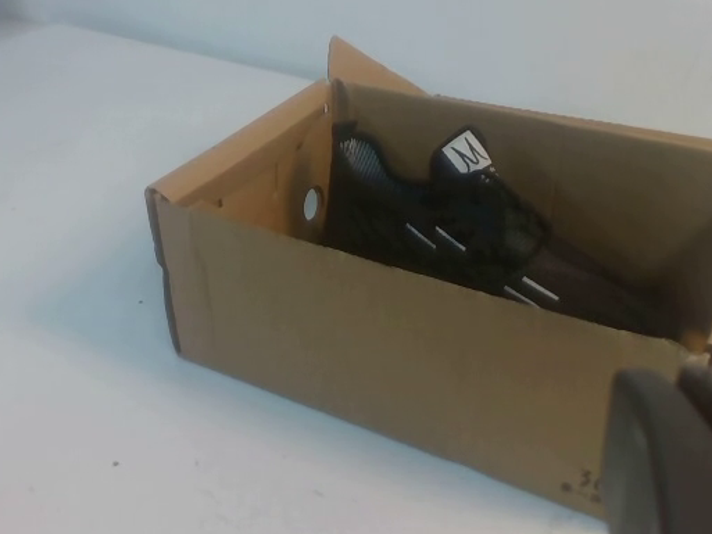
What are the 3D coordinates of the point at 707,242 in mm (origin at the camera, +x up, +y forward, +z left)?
(16, 548, -227)

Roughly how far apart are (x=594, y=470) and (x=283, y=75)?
28.80 inches

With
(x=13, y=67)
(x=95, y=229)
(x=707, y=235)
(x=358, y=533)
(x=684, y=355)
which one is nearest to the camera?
(x=684, y=355)

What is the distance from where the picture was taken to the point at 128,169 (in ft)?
2.692

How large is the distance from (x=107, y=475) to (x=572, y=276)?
309 mm

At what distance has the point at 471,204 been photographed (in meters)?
0.557

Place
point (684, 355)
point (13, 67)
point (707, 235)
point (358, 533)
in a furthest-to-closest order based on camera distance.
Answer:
1. point (13, 67)
2. point (707, 235)
3. point (358, 533)
4. point (684, 355)

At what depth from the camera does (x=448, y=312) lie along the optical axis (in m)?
0.413

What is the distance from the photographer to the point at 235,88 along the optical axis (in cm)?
100.8

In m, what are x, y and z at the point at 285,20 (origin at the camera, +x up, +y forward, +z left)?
(0.292, 0.989, 0.084)

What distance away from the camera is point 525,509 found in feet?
1.466

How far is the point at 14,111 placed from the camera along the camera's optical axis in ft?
3.135

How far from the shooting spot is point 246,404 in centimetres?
52.3

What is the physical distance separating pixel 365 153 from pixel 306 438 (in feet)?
0.701

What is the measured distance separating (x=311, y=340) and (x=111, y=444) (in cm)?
13.6

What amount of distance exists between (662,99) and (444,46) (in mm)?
229

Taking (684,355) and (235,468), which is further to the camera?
(235,468)

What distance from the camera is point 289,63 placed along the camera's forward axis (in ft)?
3.361

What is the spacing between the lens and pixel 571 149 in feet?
1.869

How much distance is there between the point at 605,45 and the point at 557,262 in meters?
0.330

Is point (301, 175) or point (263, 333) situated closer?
point (263, 333)

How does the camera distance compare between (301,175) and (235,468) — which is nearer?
(235,468)

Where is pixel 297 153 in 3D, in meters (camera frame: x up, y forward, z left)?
(0.085, 0.624, 0.044)
